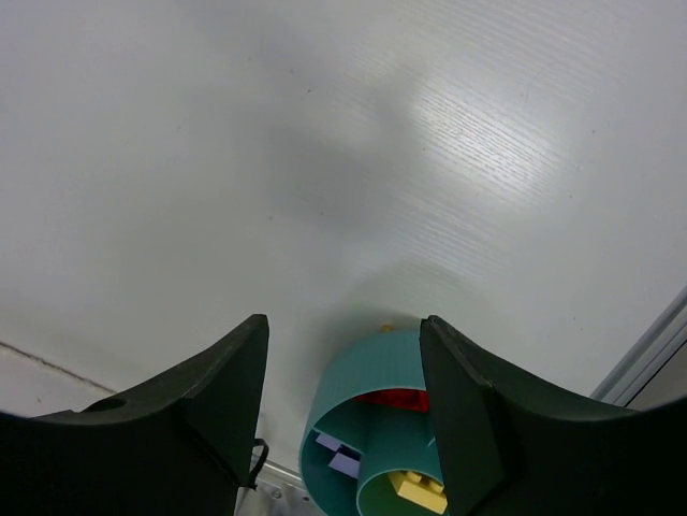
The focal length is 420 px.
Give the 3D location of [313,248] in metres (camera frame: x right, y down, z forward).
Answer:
(-0.030, -0.012, 0.340)

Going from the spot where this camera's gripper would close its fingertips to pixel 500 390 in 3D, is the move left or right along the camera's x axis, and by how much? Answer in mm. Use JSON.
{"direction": "right", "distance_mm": 32}

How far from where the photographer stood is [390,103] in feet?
0.971

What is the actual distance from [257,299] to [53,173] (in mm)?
192

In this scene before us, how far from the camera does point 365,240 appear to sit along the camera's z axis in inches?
13.12

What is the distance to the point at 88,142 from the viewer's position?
325mm

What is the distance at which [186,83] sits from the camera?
0.994 feet

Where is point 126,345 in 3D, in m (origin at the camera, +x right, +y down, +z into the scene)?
(-0.210, 0.077, 0.391)

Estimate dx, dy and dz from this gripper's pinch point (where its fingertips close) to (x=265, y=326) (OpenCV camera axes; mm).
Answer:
(-27, 0, -1)

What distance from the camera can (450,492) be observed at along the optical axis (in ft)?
0.358

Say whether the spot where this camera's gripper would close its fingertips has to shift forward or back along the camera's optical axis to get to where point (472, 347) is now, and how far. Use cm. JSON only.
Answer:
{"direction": "back", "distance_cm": 3.9}

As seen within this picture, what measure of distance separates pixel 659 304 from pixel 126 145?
1.429 ft

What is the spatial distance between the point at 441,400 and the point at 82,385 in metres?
0.417

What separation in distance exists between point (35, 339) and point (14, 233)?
0.105 m

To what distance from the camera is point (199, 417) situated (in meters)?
0.080

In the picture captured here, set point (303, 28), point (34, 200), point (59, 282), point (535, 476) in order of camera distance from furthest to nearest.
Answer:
point (59, 282), point (34, 200), point (303, 28), point (535, 476)

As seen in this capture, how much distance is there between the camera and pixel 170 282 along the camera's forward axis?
362 millimetres

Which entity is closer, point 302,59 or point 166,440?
point 166,440

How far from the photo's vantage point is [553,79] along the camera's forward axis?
0.923 ft

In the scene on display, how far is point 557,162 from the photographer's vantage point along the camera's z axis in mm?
300

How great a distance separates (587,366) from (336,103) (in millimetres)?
297

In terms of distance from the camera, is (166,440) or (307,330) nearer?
(166,440)

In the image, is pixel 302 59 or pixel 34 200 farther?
pixel 34 200

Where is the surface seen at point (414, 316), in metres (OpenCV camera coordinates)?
(0.053, 0.044, 0.353)

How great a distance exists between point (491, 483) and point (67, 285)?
1.338 ft

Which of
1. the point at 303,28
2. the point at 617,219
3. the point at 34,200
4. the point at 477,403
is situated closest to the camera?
the point at 477,403

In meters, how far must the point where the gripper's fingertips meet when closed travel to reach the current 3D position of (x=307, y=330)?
0.224
